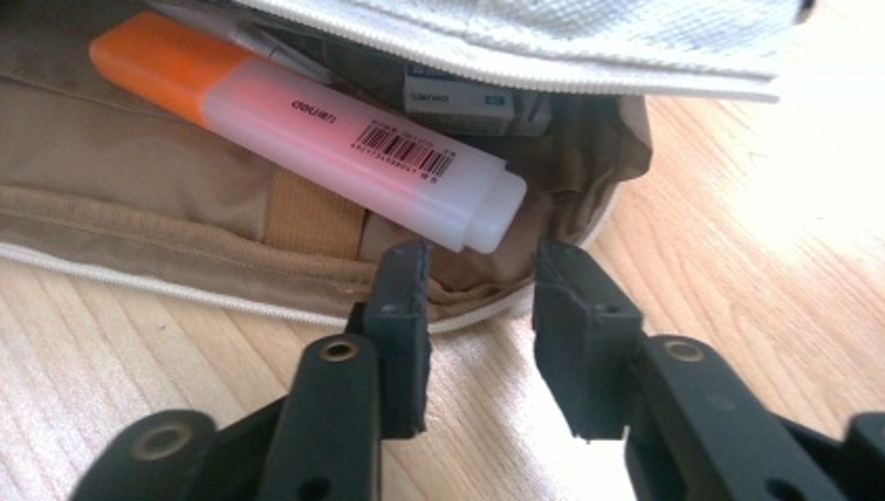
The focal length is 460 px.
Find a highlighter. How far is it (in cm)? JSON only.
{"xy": [414, 174], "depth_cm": 9.5}
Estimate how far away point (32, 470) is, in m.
0.107
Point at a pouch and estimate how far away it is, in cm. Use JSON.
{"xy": [142, 205], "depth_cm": 12.2}
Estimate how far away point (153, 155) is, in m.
0.127
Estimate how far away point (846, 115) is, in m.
0.165
